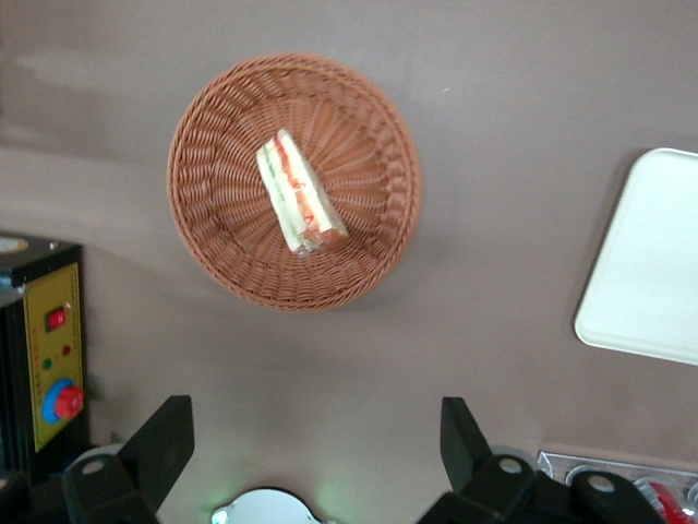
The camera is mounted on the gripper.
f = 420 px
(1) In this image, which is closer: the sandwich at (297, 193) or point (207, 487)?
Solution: The sandwich at (297, 193)
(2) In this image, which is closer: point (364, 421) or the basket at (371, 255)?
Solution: The basket at (371, 255)
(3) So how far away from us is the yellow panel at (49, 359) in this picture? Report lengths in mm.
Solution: 526 mm
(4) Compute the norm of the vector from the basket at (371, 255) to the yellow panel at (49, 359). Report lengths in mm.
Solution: 423 mm
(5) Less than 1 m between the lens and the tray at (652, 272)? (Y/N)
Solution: Y
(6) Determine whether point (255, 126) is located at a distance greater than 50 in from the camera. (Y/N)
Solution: N
